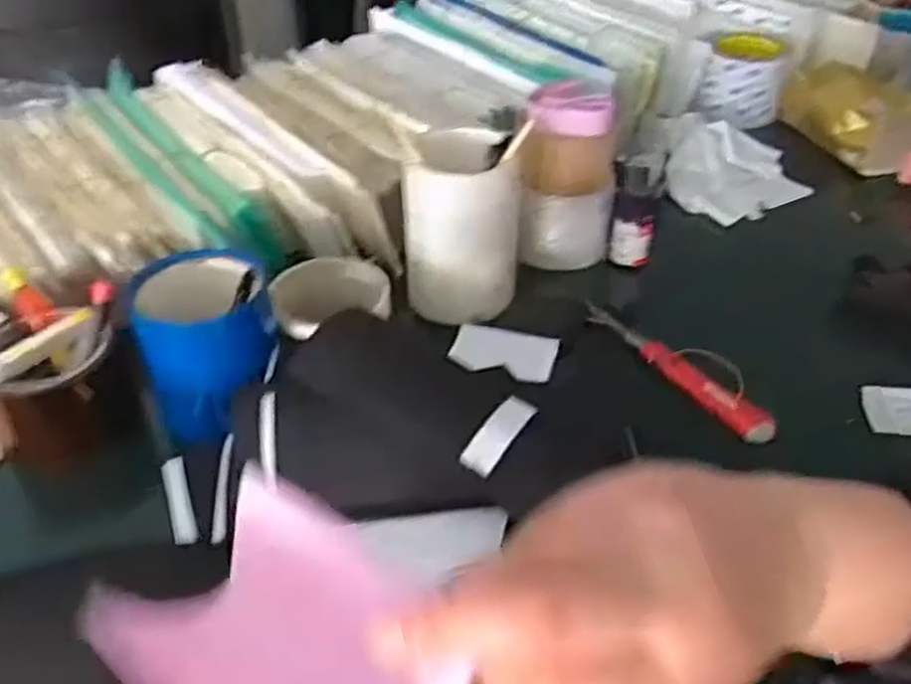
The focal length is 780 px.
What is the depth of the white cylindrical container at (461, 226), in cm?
60.6
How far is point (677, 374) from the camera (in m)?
0.57
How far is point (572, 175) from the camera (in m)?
0.63
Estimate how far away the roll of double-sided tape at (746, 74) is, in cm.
89.0
